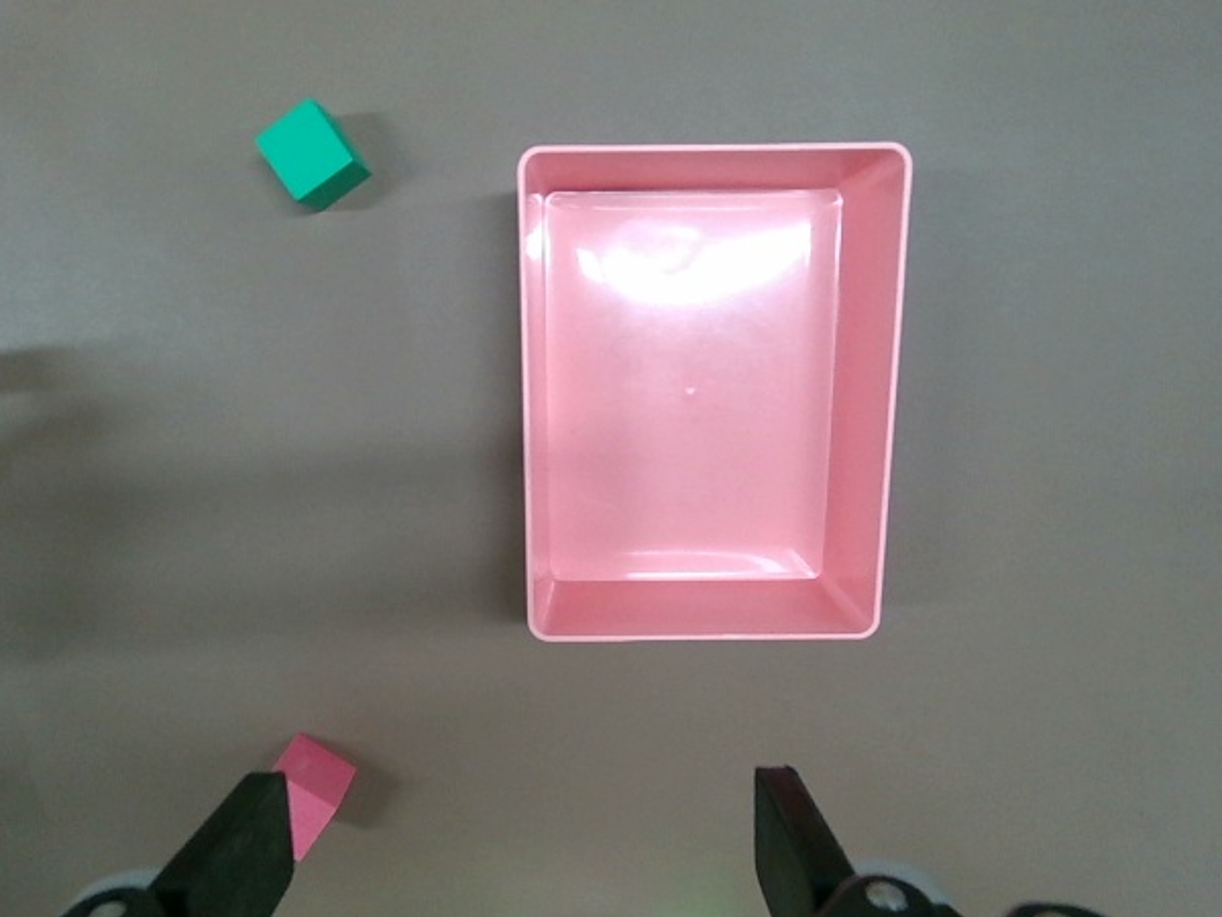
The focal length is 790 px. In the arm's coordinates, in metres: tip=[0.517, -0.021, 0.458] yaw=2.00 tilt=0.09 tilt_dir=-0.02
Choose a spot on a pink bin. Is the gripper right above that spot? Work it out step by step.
Pink bin: pixel (874, 408)
Where the gripper would land: (578, 452)
Offset right in the image ≈ 0.203 m
Offset up in the image ≈ 0.039 m
Image right, in the arm's axes = (cos(yaw), sin(yaw)) = (cos(2.00), sin(2.00)) = (-0.416, 0.909)
Image up, in the arm's axes = (-sin(yaw), cos(yaw)) = (-0.909, -0.416)
Move = offset right × image right + offset up × image up = 0.203 × (-0.416, 0.909) + 0.039 × (-0.909, -0.416) = (-0.120, 0.168) m
Goal = tip + move = (0.517, -0.021) + (-0.120, 0.168) = (0.397, 0.147) m
Distance to move = √((-0.120)² + 0.168²) = 0.206 m
Lined up (within 0.02 m)? 0.206 ≥ 0.02, so no
